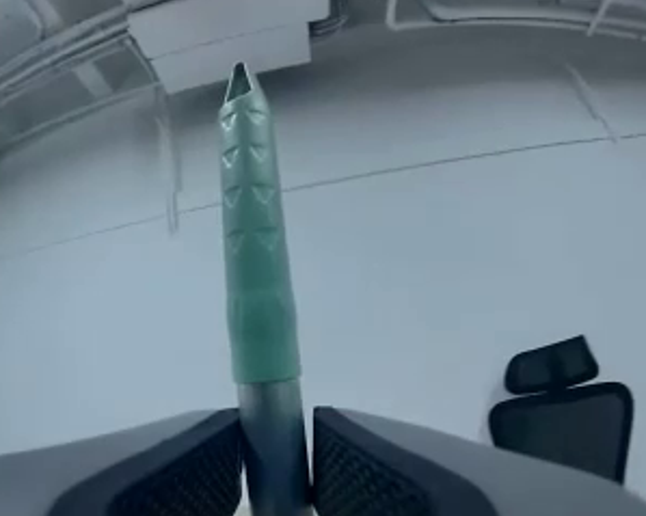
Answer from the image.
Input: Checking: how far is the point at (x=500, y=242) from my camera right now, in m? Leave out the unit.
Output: 1.469
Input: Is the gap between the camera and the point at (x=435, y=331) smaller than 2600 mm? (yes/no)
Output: yes
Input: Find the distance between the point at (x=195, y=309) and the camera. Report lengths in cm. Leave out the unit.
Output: 139.5
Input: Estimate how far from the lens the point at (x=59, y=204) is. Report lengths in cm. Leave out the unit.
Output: 162.6
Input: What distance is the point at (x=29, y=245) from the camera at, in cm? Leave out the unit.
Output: 153.7
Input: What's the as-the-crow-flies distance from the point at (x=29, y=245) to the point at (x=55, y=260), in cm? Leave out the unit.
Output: 29.3
